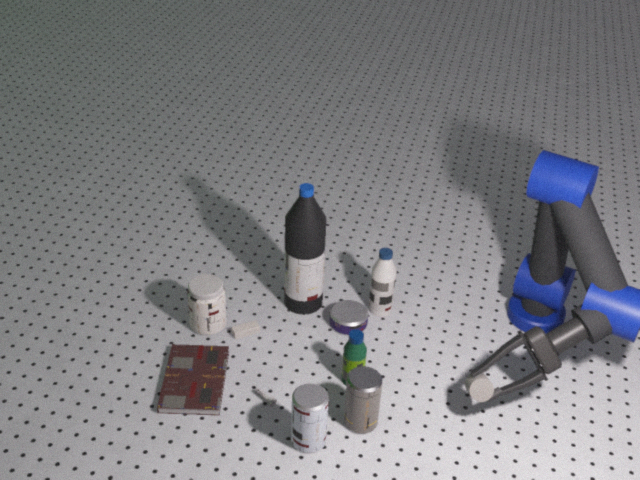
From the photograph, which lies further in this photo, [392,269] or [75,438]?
[392,269]

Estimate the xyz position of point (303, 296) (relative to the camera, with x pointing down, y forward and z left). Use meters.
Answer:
(0.124, 1.746, 0.036)

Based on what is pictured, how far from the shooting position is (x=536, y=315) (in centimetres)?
174.7

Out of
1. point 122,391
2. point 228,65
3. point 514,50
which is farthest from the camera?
point 514,50

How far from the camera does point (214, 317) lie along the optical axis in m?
1.685

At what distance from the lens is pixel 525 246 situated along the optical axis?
2.014m

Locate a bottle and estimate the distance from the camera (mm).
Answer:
(382,284), 1726 mm

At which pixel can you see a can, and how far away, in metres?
(309, 418), 1.410 metres

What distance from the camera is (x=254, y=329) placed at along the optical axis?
1715mm

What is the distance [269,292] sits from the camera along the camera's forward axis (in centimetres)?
183.6

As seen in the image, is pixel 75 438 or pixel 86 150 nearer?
pixel 75 438

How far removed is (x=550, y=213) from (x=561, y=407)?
39.0 cm

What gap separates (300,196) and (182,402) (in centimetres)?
47.3

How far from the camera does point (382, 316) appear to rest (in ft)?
5.843

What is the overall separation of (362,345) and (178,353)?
38.8 cm

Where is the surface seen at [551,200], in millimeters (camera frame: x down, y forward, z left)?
(-74, 1489, -434)

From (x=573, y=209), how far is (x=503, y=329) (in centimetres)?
39.4

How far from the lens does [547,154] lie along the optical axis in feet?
4.904

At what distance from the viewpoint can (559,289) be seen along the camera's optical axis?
167.4 centimetres
